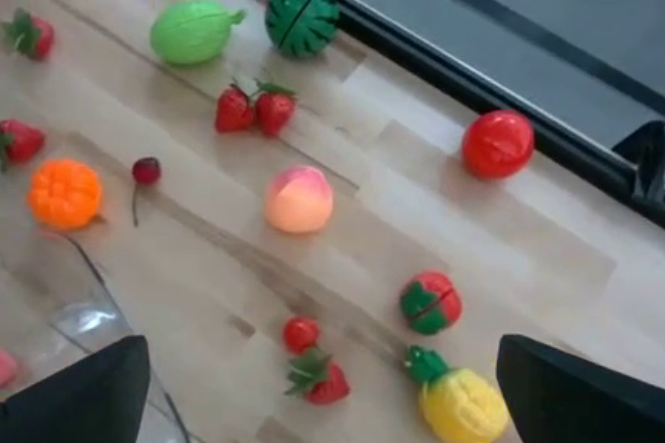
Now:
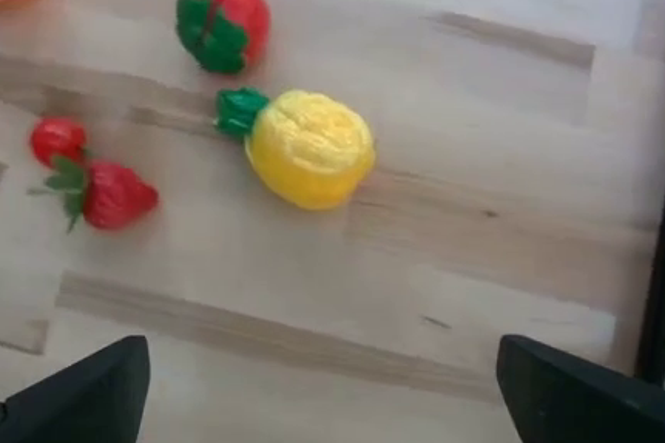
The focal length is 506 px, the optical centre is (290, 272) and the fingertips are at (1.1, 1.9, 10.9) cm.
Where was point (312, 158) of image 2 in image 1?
[471, 422]
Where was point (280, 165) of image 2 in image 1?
[445, 414]
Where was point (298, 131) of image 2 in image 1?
[468, 401]
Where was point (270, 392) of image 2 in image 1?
out of view
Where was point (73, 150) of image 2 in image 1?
[311, 345]
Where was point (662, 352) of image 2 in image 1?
out of view
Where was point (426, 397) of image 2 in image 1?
out of view
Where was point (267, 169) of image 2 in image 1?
[434, 410]
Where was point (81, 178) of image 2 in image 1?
[317, 370]
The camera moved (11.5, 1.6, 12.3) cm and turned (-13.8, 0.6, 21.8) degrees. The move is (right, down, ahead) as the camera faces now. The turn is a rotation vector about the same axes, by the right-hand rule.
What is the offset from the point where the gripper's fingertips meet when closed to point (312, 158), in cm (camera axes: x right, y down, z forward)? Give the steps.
Same point in image 1: (471, 422)
Lens distortion: small
With the camera's turn undone = (471, 422) rotated by (13.8, -0.6, -21.8) degrees = (480, 225)
Shift in x = 480 - 312 = 168 px
Pixels from centre = 480 - 290 = 190 px
Depth = (focal length · move right - pixels from centre · move ahead) / shift = (506 · 11.5 - 190 · 12.3) / 168 = (5819 - 2337) / 168 = 3482 / 168 = 20.7 cm
Right of the camera = (x - centre x) · depth / focal length = (312 - 290) · 20.7 / 506 = 0.9 cm
Down from the camera = (y - centre y) · depth / focal length = (158 - 272) · 20.7 / 506 = -4.7 cm
From the fingertips = (right, down, depth) - fingertips = (0.9, -4.7, 20.7) - (1.1, 1.9, 10.9) = (-0.2, -6.6, 9.8) cm
If I closed now, would that point be between the fingertips? no
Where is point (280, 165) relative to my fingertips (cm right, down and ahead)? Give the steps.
Same point in image 1: (445, 414)
Lens distortion: small
With the camera's turn undone = (445, 414) rotated by (13.8, -0.6, -21.8) degrees = (454, 227)
Shift in x = 454 - 280 = 174 px
Pixels from centre = 454 - 290 = 164 px
Depth = (focal length · move right - pixels from centre · move ahead) / shift = (506 · 11.5 - 164 · 12.3) / 174 = (5819 - 2017.2) / 174 = 3801.8 / 174 = 21.8 cm
Right of the camera = (x - centre x) · depth / focal length = (280 - 290) · 21.8 / 506 = -0.4 cm
Down from the camera = (y - centre y) · depth / focal length = (165 - 272) · 21.8 / 506 = -4.6 cm
From the fingertips = (right, down, depth) - fingertips = (-0.4, -4.6, 21.8) - (1.1, 1.9, 10.9) = (-1.5, -6.5, 10.9) cm
If I closed now, would that point be between the fingertips? no
